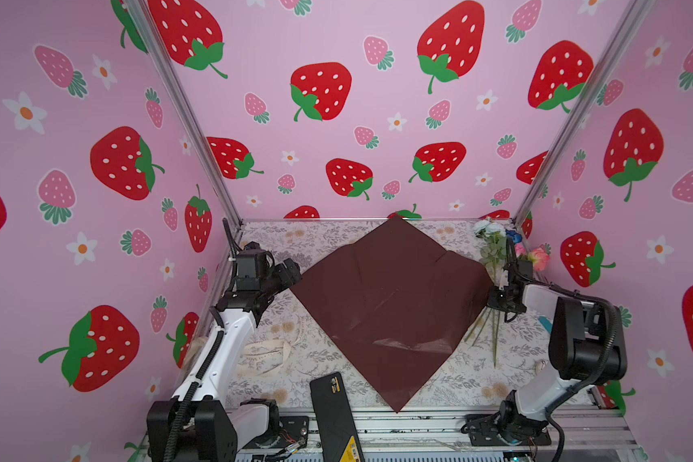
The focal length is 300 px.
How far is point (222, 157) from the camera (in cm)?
105.7
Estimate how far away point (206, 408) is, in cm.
40.1
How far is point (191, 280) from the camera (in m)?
0.998
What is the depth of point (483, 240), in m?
1.183
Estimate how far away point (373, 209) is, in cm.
125.3
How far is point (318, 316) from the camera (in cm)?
96.9
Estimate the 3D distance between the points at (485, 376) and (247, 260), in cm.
72.2
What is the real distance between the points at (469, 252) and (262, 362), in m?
0.826
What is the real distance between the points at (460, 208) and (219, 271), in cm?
99.9
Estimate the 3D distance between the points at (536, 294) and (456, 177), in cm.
59.3
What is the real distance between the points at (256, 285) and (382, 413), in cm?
47.9
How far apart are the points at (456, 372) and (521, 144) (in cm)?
79.2
